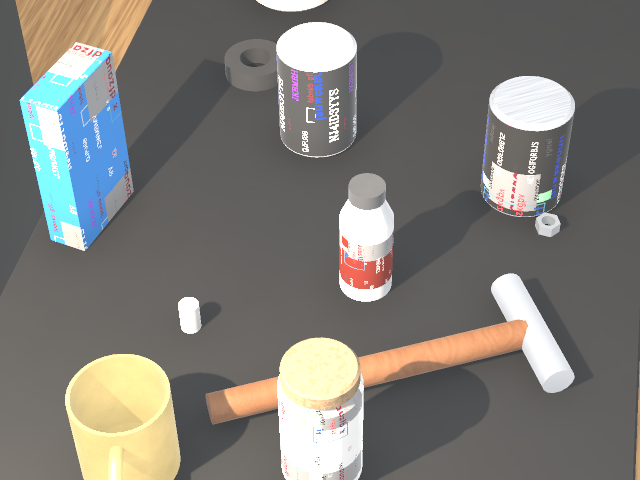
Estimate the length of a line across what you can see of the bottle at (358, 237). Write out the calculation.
Physical size ≈ 4.4 cm
Endpoints: (339, 237), (393, 237)
Size in the image = 393 − 339 = 54 px
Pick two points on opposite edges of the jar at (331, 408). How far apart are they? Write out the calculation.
Physical size ≈ 5.9 cm
Endpoints: (278, 408), (362, 408)
Size in the image = 362 − 278 = 84 px
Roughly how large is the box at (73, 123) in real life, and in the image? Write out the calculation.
Physical size ≈ 17.1 cm
Endpoints: (63, 56), (91, 242)
Size in the image = √((91 − 63)² + (242 − 56)²) = 188 px
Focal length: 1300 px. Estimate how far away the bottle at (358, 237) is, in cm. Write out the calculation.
Distance from the camera = focal length × physical size / size in the image = 1300 × 4.4 / 54 = 105.9 cm
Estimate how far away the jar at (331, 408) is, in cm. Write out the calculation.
Distance from the camera = focal length × physical size / size in the image = 1300 × 5.9 / 84 = 91.3 cm
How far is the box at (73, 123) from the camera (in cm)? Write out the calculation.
Distance from the camera = focal length × physical size / size in the image = 1300 × 17.1 / 188 = 118.2 cm
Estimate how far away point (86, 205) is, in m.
1.132
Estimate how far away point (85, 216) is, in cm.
113.6
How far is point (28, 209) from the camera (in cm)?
210.9
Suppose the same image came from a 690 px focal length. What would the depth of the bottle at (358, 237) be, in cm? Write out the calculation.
Distance from the camera = focal length × physical size / size in the image = 690 × 4.4 / 54 = 56.2 cm
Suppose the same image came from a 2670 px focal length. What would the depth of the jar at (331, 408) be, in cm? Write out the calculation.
Distance from the camera = focal length × physical size / size in the image = 2670 × 5.9 / 84 = 187.5 cm
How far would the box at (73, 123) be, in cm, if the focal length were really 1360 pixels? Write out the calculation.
Distance from the camera = focal length × physical size / size in the image = 1360 × 17.1 / 188 = 123.7 cm
